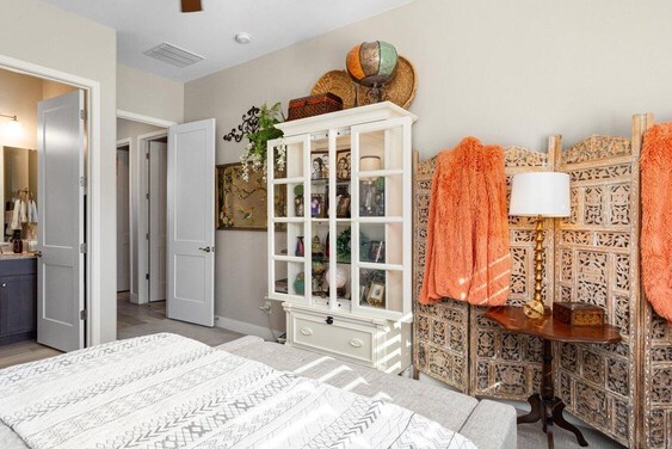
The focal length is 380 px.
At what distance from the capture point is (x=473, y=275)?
2260 millimetres

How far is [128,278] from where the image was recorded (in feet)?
20.6

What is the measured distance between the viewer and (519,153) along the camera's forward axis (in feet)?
7.37

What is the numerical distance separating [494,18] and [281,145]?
5.81ft

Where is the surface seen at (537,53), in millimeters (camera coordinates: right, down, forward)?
(1264, -1072, 2315)

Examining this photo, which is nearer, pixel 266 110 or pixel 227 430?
pixel 227 430

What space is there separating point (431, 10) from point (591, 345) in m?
2.46

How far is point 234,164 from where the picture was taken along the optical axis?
13.3ft

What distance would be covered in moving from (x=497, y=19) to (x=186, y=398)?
2.74 metres

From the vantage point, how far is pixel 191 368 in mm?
1405

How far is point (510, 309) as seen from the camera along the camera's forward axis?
7.15ft

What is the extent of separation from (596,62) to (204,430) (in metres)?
2.63

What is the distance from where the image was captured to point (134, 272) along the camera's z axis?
5.63 meters

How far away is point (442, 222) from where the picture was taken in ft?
7.82

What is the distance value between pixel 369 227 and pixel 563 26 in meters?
1.73

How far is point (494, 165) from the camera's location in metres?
2.22

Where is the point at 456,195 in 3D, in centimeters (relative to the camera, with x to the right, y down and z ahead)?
(76, -18, 235)

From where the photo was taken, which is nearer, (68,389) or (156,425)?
(156,425)

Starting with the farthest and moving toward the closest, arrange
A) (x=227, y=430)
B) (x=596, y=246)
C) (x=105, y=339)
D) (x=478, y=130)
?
(x=105, y=339), (x=478, y=130), (x=596, y=246), (x=227, y=430)

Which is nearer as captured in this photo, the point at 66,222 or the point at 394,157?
the point at 394,157

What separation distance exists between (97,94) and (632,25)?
154 inches

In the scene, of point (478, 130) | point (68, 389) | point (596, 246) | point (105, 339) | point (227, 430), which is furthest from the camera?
point (105, 339)

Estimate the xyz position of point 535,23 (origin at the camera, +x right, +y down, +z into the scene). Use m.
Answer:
(1.25, -1.26, 2.32)
